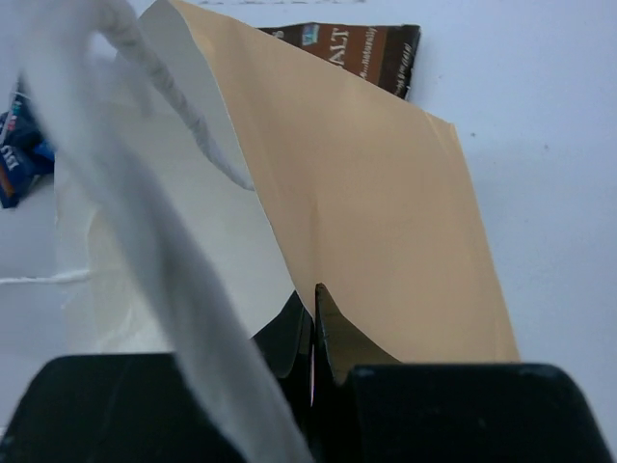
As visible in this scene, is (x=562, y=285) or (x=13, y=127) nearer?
(x=562, y=285)

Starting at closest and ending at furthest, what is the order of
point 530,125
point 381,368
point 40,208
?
point 381,368
point 530,125
point 40,208

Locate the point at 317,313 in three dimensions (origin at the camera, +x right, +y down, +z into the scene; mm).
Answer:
(0, 22, 111)

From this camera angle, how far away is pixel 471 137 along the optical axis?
0.42 m

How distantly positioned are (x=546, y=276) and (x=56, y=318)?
1.882 feet

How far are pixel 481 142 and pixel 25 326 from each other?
60.5 centimetres

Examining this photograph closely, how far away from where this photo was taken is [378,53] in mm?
404

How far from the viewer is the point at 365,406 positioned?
0.03 metres

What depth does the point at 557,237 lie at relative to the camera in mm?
381

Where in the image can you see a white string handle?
(163,251)

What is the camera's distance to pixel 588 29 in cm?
42.4

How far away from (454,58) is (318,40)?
0.16 meters

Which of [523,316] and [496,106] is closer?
[523,316]

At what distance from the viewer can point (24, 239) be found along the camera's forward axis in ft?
1.70

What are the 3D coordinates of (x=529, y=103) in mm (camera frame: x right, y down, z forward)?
(238, -149, 418)

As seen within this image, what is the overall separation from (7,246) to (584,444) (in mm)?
667

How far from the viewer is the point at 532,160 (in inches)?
15.87

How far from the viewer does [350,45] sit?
416 millimetres
